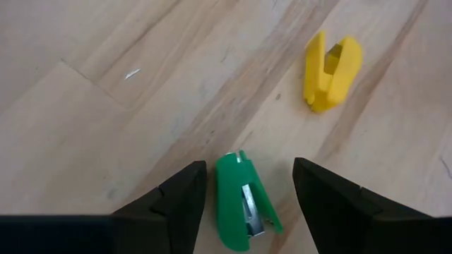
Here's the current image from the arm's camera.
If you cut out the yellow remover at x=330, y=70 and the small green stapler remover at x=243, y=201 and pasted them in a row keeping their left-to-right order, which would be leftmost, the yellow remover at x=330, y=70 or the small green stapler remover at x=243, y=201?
the small green stapler remover
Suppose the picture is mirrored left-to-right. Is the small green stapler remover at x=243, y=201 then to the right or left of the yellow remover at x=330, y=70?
right
